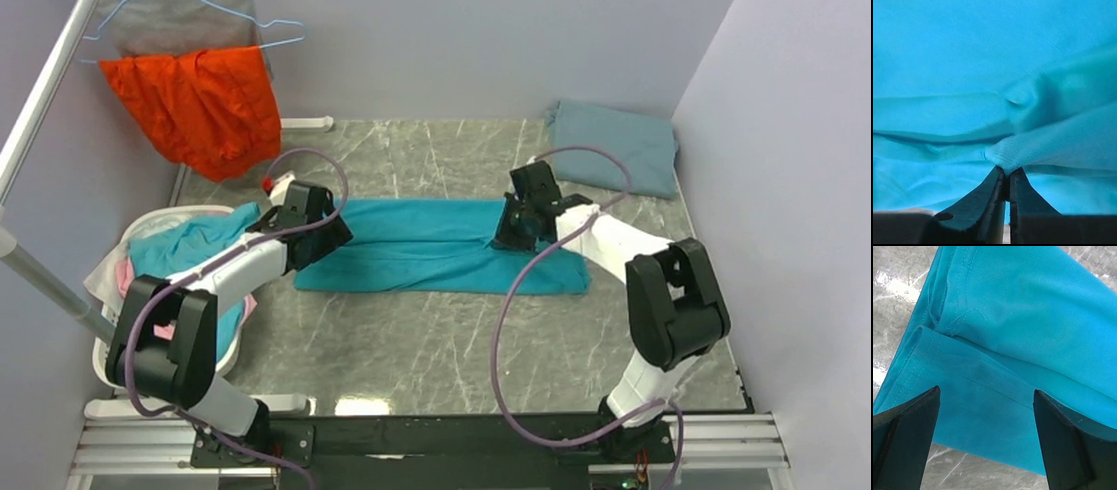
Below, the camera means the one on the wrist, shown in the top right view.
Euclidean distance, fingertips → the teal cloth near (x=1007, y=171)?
2.3 cm
